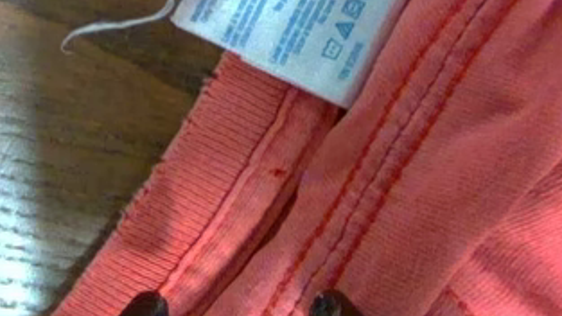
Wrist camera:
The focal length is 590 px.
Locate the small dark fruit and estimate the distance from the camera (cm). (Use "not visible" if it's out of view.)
not visible
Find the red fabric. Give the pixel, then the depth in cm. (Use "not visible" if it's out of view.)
561,148, 9.8 cm
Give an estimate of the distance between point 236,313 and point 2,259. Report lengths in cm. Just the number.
4.6
